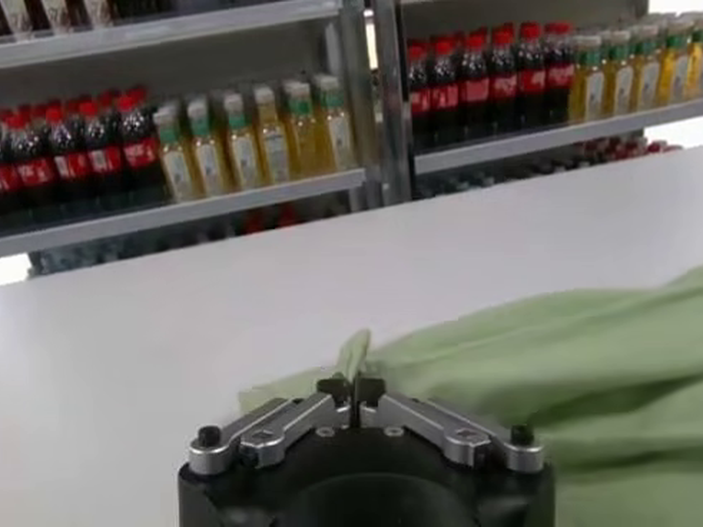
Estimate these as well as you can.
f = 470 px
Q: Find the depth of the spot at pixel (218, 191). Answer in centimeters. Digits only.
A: 102.1
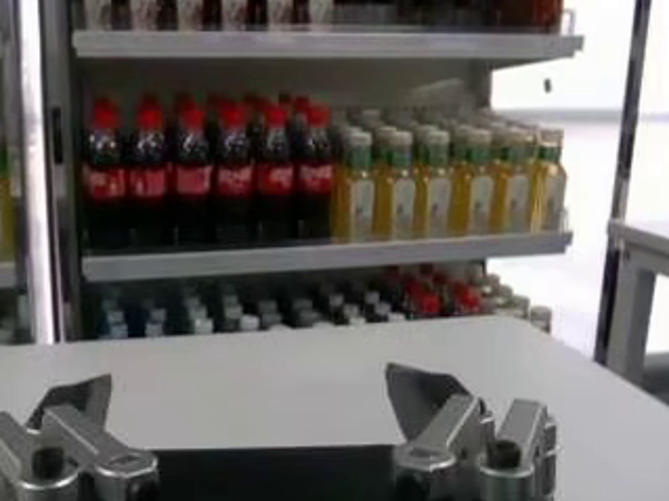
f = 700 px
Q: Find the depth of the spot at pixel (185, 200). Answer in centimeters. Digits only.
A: 112.3
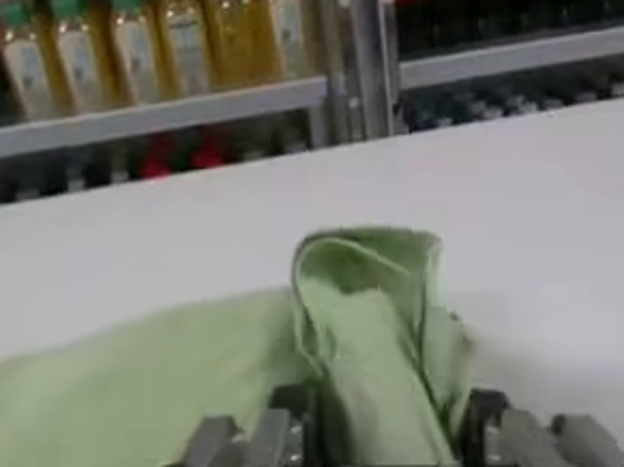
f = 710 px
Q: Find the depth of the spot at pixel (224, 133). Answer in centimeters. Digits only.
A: 123.8
